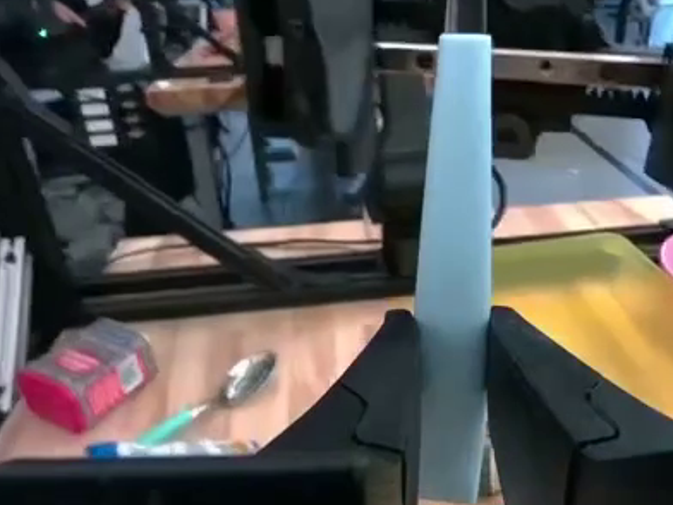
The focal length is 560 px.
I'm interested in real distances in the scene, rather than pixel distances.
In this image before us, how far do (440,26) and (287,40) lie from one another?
0.05 metres

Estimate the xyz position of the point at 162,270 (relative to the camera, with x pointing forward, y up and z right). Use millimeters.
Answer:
(651, -20, -190)

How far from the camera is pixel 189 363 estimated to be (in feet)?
1.77

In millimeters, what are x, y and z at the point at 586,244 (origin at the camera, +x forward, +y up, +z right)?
(559, 8, 262)

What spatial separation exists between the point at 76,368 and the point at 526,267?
16.66 inches

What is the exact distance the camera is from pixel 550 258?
566mm

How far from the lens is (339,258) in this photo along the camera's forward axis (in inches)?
24.92

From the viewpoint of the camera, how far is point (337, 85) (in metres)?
0.13

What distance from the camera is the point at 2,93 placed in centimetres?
48.8

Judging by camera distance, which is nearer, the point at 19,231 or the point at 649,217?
the point at 19,231

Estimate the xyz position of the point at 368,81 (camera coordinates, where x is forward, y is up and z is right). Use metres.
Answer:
(0.137, 0.042, 0.008)

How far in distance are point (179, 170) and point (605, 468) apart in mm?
1760

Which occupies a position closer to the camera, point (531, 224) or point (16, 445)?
point (16, 445)

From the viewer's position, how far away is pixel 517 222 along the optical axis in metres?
0.73

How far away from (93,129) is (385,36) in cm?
166.6

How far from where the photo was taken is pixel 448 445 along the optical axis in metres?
0.10

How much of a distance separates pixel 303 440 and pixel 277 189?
2572 mm

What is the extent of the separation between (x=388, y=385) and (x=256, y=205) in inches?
94.74

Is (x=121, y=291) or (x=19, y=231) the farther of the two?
(x=121, y=291)

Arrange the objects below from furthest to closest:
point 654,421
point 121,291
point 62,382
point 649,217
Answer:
point 649,217, point 121,291, point 62,382, point 654,421

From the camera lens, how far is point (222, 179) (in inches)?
67.59

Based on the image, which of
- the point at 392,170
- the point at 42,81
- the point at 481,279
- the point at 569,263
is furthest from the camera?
the point at 42,81

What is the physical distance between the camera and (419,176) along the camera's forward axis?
515 mm
